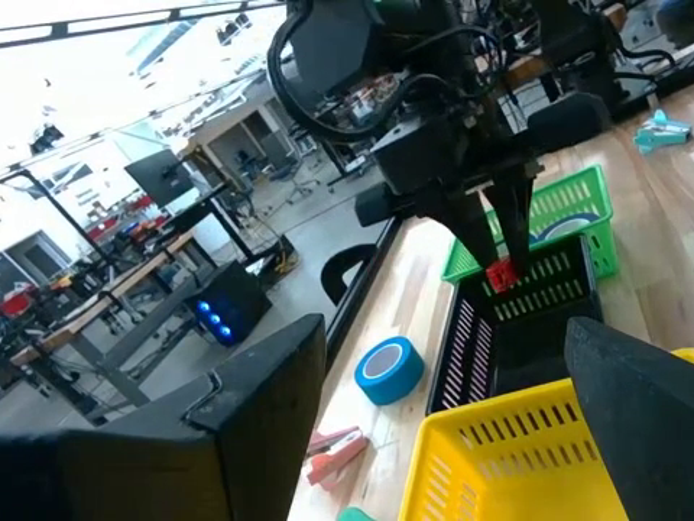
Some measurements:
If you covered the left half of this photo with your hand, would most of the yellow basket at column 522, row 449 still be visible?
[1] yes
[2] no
1
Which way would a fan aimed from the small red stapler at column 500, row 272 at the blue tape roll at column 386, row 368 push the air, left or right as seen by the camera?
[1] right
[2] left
2
